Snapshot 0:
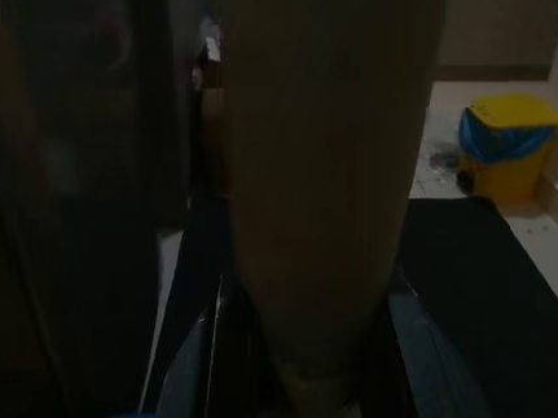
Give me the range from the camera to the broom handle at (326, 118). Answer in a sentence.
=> From where the picture was taken, the broom handle at (326, 118) is about 59 mm away.
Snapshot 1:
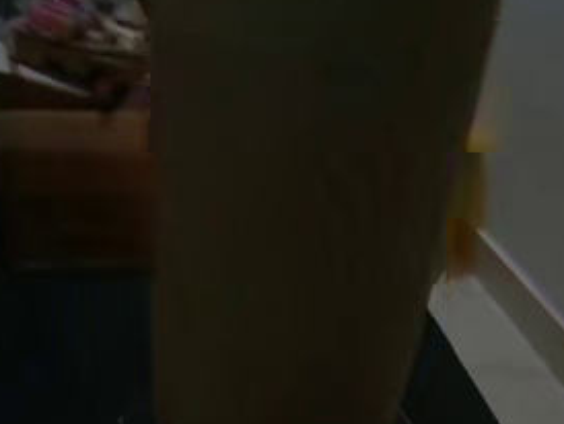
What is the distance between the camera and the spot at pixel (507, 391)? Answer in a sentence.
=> The spot at pixel (507, 391) is at a depth of 1186 mm.
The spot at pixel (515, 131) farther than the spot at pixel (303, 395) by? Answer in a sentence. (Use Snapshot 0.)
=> The depth of the spot at pixel (515, 131) minus the depth of the spot at pixel (303, 395) comes out to 1121 mm.
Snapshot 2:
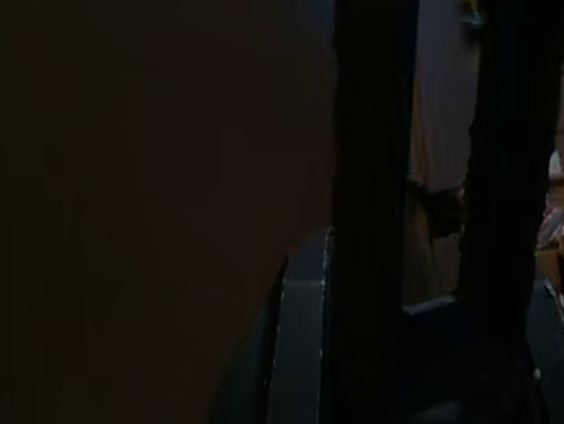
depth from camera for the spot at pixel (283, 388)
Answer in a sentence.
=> The distance between the camera and the spot at pixel (283, 388) comes out to 73 mm.
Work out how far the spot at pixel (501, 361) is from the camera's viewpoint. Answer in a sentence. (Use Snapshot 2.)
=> From the lens, the spot at pixel (501, 361) is about 72 mm away.
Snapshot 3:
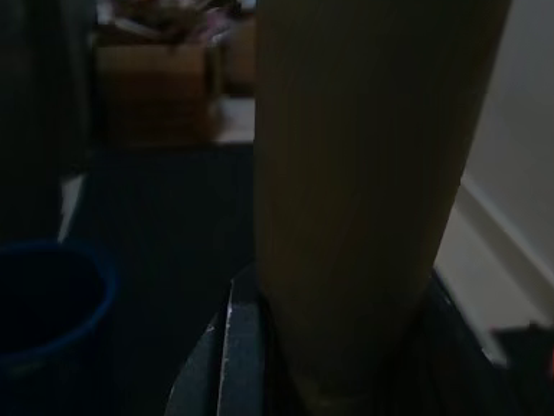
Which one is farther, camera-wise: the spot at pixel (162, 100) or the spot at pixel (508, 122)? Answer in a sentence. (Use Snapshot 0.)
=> Of the two, the spot at pixel (162, 100) and the spot at pixel (508, 122), the farther is the spot at pixel (508, 122).
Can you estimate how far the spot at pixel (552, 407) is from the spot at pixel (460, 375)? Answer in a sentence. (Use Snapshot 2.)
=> The 3D distance between the spot at pixel (460, 375) and the spot at pixel (552, 407) comes to 10 mm.
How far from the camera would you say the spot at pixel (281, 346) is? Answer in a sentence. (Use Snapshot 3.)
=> The depth of the spot at pixel (281, 346) is 81 mm.
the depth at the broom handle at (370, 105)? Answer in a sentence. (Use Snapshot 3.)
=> The range from the camera to the broom handle at (370, 105) is 59 mm.
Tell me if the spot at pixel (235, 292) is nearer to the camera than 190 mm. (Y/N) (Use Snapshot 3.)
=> Y
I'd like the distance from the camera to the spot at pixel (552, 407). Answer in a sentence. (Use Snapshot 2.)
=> The spot at pixel (552, 407) sits 70 mm from the camera.
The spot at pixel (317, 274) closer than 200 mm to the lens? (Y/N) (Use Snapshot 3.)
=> Y
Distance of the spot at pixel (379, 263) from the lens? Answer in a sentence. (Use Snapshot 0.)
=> Relative to the camera, the spot at pixel (379, 263) sits at a depth of 74 mm.
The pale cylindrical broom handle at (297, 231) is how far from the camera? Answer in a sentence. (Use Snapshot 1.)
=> From the lens, the pale cylindrical broom handle at (297, 231) is about 62 mm away.
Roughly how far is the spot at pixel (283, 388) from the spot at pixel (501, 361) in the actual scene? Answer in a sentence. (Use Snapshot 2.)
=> Between the spot at pixel (283, 388) and the spot at pixel (501, 361), the distance is 25 mm.
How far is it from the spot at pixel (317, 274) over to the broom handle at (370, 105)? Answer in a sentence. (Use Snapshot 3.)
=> The 3D distance between the spot at pixel (317, 274) and the broom handle at (370, 105) comes to 21 mm.
